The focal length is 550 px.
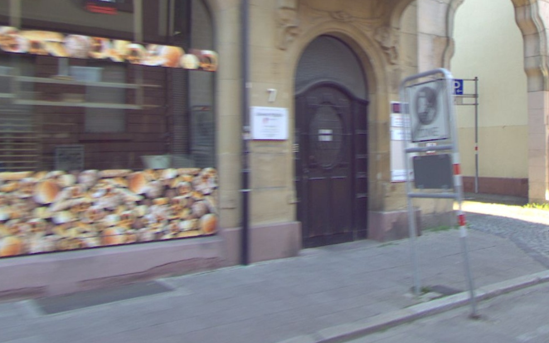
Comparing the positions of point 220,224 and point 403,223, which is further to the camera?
point 403,223

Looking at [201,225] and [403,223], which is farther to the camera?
[403,223]

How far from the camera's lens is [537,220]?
10.0 m

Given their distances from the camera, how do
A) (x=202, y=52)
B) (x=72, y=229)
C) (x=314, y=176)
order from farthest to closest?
(x=314, y=176)
(x=202, y=52)
(x=72, y=229)

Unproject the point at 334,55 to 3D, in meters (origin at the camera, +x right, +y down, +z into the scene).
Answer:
(1.05, -1.95, 9.56)

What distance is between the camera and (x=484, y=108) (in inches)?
570

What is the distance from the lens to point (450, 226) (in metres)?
9.36

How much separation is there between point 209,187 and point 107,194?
4.18 ft

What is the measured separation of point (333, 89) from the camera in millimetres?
8126

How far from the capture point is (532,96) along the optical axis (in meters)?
11.9

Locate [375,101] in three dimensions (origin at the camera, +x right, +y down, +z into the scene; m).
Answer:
(1.56, -1.05, 8.43)

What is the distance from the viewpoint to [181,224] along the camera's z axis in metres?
6.71

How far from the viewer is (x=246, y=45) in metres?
6.72

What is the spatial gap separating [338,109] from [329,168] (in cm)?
87

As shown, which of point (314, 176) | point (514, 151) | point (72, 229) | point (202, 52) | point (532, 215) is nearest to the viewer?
point (72, 229)

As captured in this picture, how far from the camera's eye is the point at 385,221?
27.2 ft

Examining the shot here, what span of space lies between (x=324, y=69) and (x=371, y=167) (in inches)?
65.4

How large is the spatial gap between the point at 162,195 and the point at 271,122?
1.64 meters

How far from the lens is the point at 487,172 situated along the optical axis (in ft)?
47.5

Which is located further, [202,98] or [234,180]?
[202,98]

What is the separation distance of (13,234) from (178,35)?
4.36m

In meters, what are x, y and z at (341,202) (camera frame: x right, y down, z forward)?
(1.00, 0.44, 8.20)

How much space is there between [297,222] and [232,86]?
6.36 feet
